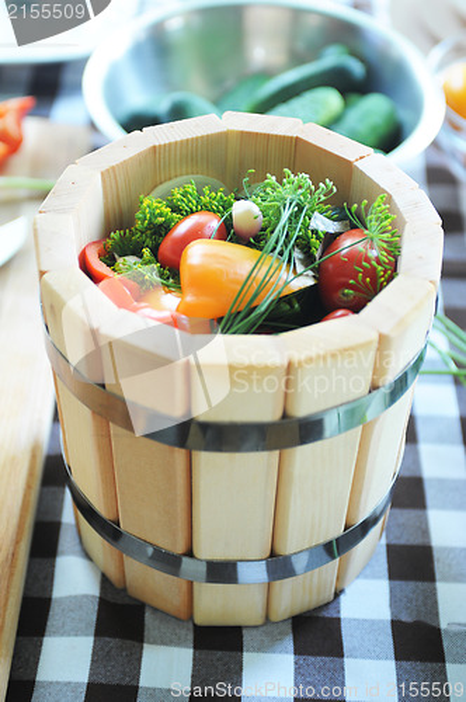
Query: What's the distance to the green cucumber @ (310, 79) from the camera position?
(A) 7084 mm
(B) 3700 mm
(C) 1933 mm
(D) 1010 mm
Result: D
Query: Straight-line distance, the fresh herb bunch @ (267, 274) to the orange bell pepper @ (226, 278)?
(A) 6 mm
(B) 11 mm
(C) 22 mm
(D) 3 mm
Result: C
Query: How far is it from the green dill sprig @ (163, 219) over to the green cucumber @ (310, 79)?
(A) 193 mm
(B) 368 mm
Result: B
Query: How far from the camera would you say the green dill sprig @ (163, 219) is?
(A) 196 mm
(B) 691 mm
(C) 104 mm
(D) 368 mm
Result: B
